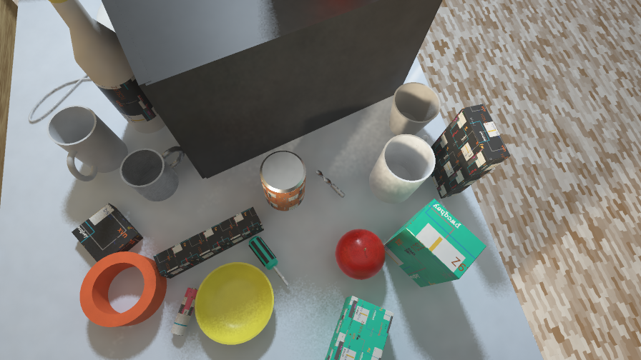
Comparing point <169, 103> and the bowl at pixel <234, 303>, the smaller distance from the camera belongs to point <169, 103>.
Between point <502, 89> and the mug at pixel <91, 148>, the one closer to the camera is the mug at pixel <91, 148>.
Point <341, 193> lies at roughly 64.7 centimetres from the camera.
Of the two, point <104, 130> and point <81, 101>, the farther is point <81, 101>.
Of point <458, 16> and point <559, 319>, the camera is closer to point <559, 319>.
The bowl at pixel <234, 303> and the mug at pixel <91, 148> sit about 34.7 centimetres from each other.
